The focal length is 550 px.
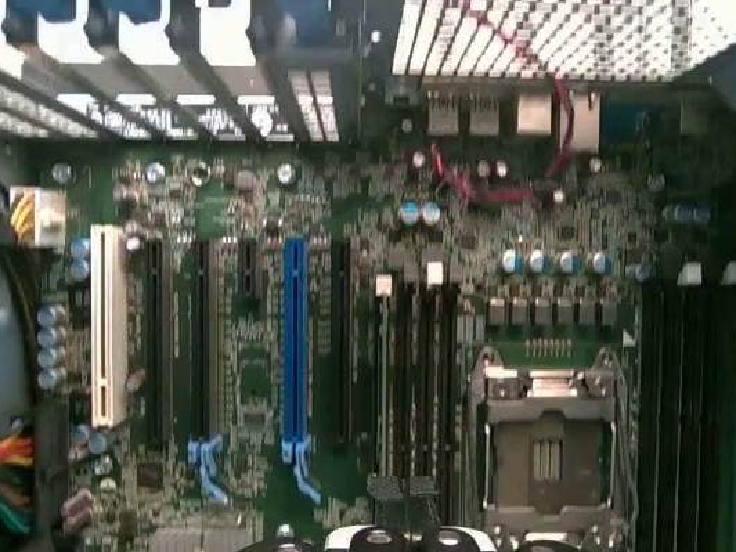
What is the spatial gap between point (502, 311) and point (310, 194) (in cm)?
10.3

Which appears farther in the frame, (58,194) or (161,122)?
(58,194)

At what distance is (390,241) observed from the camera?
0.826ft

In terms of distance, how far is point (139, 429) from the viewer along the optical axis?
0.251 m

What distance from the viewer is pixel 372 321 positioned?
0.252 m

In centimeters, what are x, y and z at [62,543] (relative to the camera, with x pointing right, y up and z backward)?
(-13.9, -12.2, -24.6)

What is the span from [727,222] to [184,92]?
246mm

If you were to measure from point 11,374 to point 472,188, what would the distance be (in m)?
0.220

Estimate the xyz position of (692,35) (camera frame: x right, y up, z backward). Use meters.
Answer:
(0.105, 0.078, -0.173)

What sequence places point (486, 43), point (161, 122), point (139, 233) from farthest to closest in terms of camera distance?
point (139, 233) → point (161, 122) → point (486, 43)

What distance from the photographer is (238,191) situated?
0.820 feet

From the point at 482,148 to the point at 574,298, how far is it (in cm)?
8.2

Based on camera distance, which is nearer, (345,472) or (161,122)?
(161,122)

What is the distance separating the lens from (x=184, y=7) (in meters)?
0.138

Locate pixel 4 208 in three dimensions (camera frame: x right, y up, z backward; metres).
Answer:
(-0.156, 0.029, -0.235)

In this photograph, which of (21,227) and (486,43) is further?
(21,227)

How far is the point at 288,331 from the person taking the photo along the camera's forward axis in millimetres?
244

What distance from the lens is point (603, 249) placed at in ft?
0.832

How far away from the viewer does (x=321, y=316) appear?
25.2 cm

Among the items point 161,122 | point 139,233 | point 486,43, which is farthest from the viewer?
point 139,233

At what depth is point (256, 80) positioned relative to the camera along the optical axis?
0.548 ft

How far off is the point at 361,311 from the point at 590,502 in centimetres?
14.1

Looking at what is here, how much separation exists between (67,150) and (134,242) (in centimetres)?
5.7
